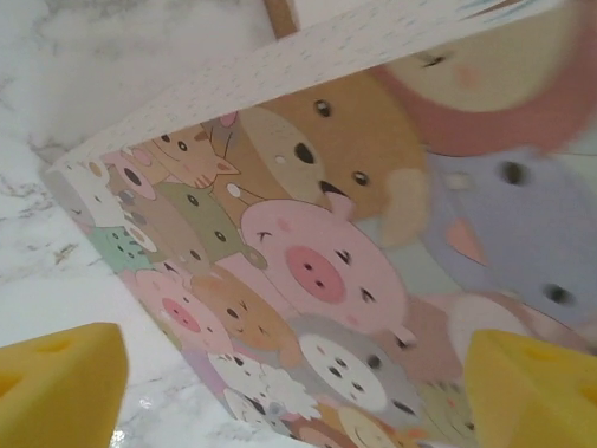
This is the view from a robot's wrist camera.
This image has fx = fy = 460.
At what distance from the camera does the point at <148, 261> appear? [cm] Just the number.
23.4

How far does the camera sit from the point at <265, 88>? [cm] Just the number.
13.9

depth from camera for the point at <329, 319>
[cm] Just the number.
17.6

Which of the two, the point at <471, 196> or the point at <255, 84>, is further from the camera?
point at <255, 84>

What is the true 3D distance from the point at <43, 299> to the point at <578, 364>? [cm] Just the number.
24.3

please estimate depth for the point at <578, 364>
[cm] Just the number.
7.6

